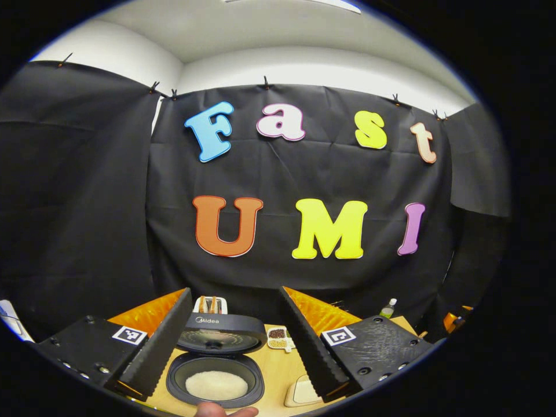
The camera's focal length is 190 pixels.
1. How much more remote from the camera is the point at [358, 307] than the point at [98, 205]?
286 mm.
2. How much more remote from the camera is the point at [212, 83] than the point at [111, 215]?
298 mm.
3. Is the point at [106, 308] nearer than 300 mm to the camera or not?
No.
4. the depth at the point at [326, 133]?
758 mm.
5. What is the distance between the camera and the point at [233, 296]?
718 mm.
6. Measure the straight-line distance from the point at [98, 205] to the point at [212, 83].
976 mm.
